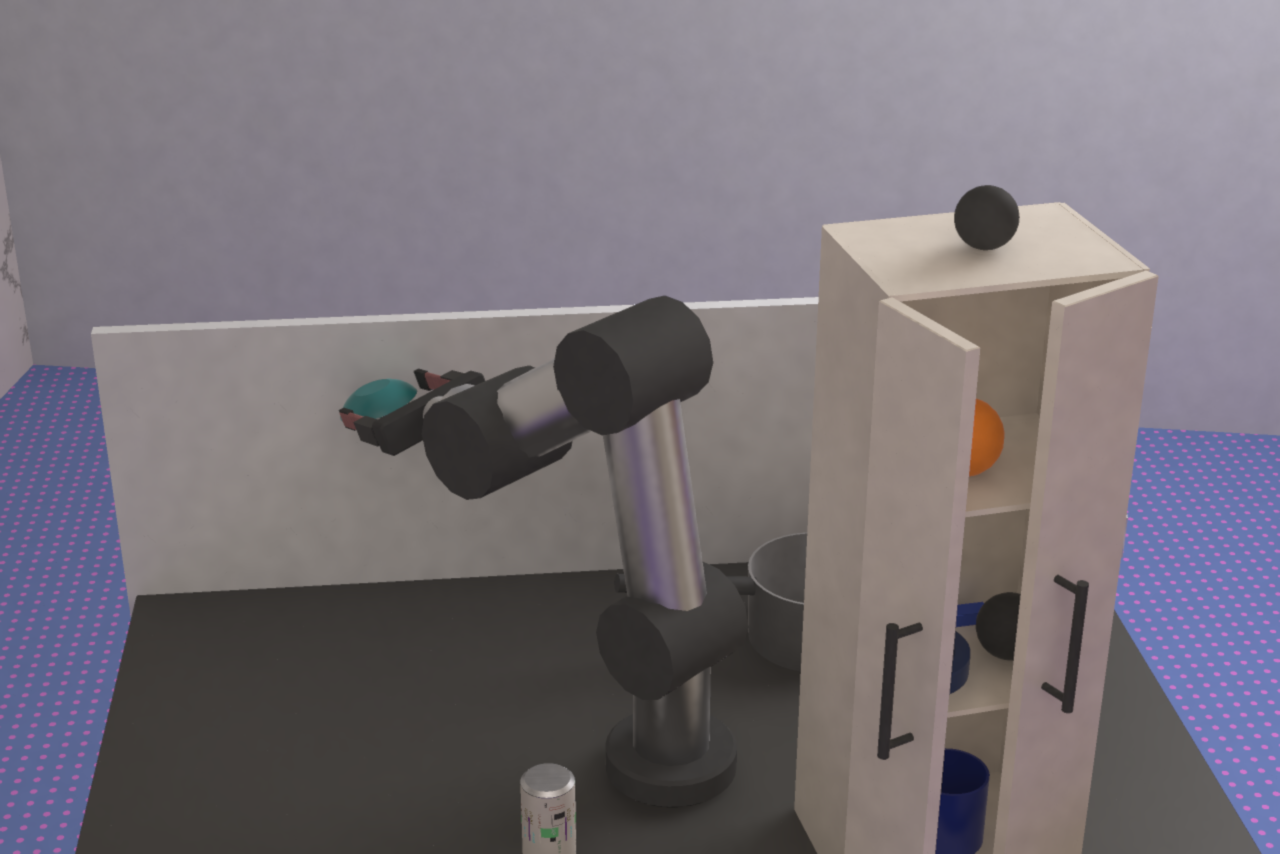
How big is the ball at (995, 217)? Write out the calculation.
Real span ≈ 5.5 cm
Opposite edges: (954, 217), (1019, 217)
Span in pixels = 1019 − 954 = 65 px
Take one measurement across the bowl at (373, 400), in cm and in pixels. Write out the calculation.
Real span ≈ 7.3 cm
Opposite edges: (353, 410), (408, 383)
Span in pixels = √((408 − 353)² + (410 − 383)²) = 61 px
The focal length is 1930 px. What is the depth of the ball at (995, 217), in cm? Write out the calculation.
Distance = focal length × real span ÷ span in pixels = 1930 × 5.5 ÷ 65 = 163.3 cm
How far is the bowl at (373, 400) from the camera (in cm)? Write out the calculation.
Distance = focal length × real span ÷ span in pixels = 1930 × 7.3 ÷ 61 = 231.0 cm
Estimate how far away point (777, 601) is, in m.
2.245
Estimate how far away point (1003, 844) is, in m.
1.840
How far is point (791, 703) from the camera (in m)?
2.216
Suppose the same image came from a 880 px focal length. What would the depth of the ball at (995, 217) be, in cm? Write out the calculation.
Distance = focal length × real span ÷ span in pixels = 880 × 5.5 ÷ 65 = 74.5 cm
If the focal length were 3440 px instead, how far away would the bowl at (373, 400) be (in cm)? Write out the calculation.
Distance = focal length × real span ÷ span in pixels = 3440 × 7.3 ÷ 61 = 411.7 cm
